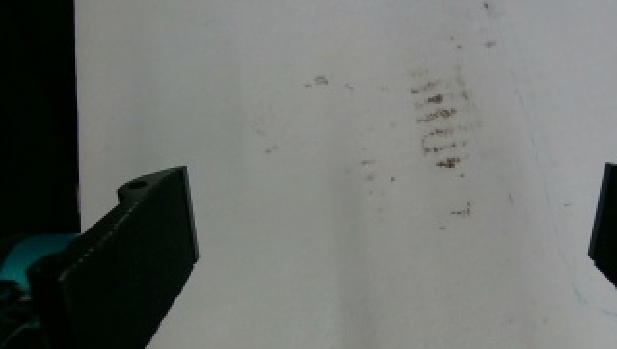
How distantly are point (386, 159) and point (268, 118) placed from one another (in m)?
0.084

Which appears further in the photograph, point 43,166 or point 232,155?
point 43,166

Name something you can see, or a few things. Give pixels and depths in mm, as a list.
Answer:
- stained white sheet [402, 213]: 271 mm

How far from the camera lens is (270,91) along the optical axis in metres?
0.288

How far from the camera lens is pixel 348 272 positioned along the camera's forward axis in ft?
0.871

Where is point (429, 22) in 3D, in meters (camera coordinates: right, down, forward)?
(0.088, -0.111, 0.294)

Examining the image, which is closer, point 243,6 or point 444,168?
point 444,168

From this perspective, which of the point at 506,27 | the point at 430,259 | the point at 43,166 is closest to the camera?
the point at 430,259

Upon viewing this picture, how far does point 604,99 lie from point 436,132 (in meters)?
0.128

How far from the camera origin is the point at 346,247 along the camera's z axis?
0.268 m

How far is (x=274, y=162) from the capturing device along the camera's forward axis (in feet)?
0.916

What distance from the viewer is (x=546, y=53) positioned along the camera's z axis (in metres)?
0.287

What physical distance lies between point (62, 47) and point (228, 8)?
0.418ft

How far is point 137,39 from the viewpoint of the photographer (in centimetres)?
29.7

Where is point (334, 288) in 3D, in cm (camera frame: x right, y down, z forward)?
(1.7, 7.1, 26.4)

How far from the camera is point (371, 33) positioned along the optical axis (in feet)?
0.962

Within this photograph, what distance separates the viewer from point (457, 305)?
26.0 cm

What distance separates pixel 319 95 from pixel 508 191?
0.143 meters
